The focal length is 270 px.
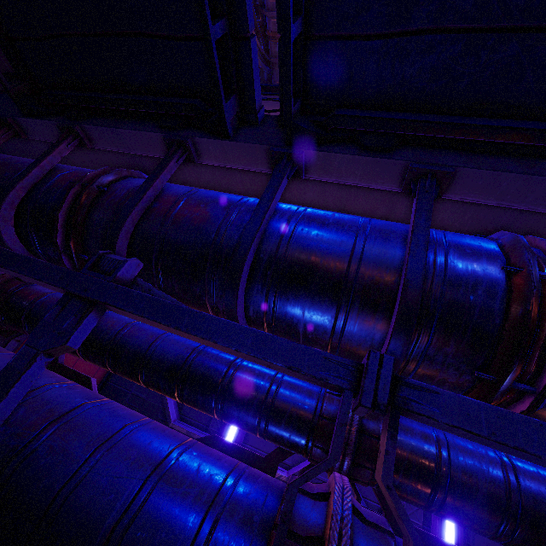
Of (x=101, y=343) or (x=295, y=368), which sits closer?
(x=295, y=368)

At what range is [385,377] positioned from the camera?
1.69 m

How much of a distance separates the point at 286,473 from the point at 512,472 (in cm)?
624

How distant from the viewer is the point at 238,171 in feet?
12.3

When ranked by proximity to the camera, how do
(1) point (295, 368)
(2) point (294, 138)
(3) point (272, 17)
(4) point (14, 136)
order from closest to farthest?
1. (1) point (295, 368)
2. (2) point (294, 138)
3. (4) point (14, 136)
4. (3) point (272, 17)

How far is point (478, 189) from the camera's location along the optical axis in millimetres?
2738

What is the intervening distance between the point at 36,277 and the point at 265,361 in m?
2.35

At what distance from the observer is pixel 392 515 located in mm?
2834

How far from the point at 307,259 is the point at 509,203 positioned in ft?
6.94

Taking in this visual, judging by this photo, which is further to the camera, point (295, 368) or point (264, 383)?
point (264, 383)

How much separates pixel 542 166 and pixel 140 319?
12.6 ft

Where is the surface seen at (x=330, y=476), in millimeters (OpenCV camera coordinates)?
(494, 1744, 2340)

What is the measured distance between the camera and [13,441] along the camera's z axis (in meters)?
2.08

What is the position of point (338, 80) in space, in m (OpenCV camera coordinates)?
(0.67, -1.98, 2.82)

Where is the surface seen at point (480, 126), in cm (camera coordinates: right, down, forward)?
(189, -133, 249)

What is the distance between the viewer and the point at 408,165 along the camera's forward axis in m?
2.79

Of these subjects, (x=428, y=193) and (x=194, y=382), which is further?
(x=194, y=382)

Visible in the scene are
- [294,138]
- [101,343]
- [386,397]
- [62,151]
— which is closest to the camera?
[386,397]

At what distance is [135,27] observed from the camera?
3.16 meters

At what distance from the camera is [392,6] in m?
2.30

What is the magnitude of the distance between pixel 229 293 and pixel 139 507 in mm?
1637

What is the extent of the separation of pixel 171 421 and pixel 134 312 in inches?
286

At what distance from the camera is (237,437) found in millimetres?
7602
